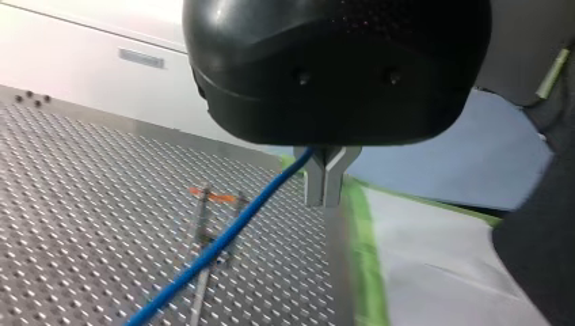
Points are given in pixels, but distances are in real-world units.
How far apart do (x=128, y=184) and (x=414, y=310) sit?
0.400 metres

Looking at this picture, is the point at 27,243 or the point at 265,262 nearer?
the point at 27,243

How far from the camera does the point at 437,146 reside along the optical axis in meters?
0.946

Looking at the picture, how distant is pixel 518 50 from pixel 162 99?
98.9 centimetres

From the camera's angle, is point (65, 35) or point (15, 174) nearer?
point (15, 174)

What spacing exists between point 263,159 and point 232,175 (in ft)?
0.327

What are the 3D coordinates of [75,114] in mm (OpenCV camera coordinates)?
(-362, -102, 691)

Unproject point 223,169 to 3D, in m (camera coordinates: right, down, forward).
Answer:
(-0.112, -0.011, 0.665)

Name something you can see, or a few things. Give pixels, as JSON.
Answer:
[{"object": "blue cable", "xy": [224, 241]}]

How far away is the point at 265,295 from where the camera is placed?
0.439m

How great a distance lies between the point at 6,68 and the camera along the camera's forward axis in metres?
1.150

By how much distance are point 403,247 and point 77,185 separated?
1.483 feet

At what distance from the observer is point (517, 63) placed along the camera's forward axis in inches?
44.29

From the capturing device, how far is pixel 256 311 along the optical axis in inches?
16.43

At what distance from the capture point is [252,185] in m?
0.643

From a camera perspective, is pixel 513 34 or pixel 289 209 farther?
pixel 513 34

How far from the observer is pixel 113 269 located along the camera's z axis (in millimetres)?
416

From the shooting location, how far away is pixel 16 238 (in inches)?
16.41
